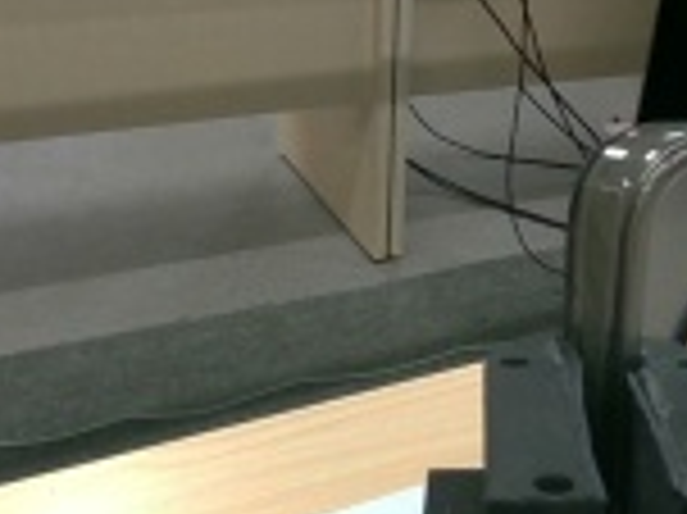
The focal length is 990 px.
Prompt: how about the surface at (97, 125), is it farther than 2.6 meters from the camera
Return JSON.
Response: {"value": false}

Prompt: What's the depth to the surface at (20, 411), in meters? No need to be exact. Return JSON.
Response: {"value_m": 1.59}

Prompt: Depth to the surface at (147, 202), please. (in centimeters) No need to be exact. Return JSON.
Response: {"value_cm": 223}

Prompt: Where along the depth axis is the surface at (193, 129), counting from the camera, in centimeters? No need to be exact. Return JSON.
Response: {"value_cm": 256}

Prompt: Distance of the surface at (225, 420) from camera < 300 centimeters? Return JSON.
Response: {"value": true}

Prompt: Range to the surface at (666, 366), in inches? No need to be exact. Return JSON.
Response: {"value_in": 4}

